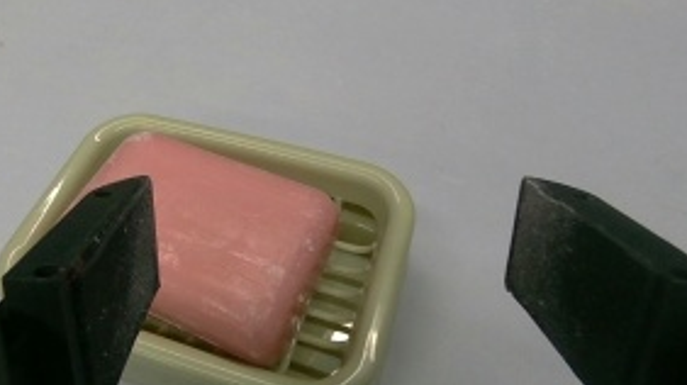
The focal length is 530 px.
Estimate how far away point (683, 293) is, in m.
0.067
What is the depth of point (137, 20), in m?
0.286
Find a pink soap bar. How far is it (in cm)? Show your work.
Pixel: (244, 222)
Endpoints: (163, 320), (232, 161)
Apparent span = √((232 - 163)² + (320 - 161)²) = 173 px
Real span ≈ 5.2 cm
Distance from the camera = focal length × real span / apparent span = 530 × 5.2 / 173 = 15.9 cm
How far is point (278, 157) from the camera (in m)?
0.186
